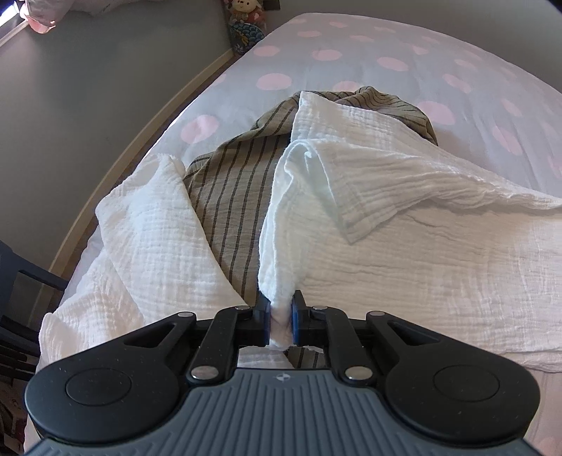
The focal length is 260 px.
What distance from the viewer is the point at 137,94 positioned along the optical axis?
100.2cm

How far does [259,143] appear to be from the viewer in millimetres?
228

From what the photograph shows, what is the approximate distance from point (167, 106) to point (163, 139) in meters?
1.09

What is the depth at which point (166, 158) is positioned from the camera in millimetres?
266

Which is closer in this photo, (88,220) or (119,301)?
(119,301)

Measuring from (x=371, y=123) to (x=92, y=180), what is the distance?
1193mm

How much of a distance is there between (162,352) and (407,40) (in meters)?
0.85

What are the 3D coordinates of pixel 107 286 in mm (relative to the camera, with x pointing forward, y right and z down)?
(191, -156, 46)

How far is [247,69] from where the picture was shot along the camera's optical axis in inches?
18.85

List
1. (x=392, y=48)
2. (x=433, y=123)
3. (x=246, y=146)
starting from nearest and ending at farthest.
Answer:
(x=246, y=146), (x=433, y=123), (x=392, y=48)

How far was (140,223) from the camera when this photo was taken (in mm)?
219

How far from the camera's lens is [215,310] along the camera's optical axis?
7.01 inches

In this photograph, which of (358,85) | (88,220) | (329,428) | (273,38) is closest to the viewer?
(329,428)

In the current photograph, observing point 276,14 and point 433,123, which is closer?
point 433,123

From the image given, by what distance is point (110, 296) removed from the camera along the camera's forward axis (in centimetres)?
18.7

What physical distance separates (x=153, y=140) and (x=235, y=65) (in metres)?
0.88

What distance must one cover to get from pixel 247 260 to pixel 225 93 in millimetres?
379

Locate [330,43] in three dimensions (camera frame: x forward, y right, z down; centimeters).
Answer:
(52.3, 11.8, -48.0)

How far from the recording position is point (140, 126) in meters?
1.10

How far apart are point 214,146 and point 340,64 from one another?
0.33 meters

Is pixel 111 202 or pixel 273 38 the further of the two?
pixel 273 38

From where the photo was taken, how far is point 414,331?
0.08m

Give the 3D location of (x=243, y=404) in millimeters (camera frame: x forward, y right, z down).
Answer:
(49, -9, 38)
